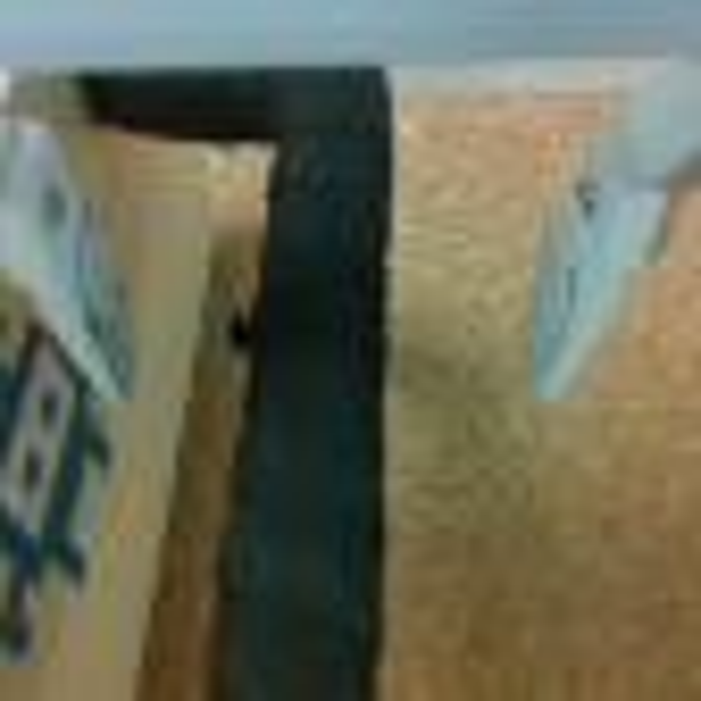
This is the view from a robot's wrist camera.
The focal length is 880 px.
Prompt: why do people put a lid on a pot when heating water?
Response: A lid keeps heat in, so the water boils faster.

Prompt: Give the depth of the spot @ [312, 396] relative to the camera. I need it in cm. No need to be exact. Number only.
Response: 16

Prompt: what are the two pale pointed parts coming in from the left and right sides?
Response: They look like the gripper's own fingers.

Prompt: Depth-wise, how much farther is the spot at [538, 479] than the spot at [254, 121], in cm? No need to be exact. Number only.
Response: 10

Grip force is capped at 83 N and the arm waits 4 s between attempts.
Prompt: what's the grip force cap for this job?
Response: The grip force is capped at 83 N.

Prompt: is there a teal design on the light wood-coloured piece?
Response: Yes, it has a blocky teal design on it.

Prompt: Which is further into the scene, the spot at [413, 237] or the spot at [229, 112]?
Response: spot at [413, 237]

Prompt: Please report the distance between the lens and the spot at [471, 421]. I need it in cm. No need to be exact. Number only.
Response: 34

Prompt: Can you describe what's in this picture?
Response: A blurry view between two pale gripper fingers shows a long dark segmented strip on a speckled tan surface, next to a light wood-coloured piece with a teal pattern.

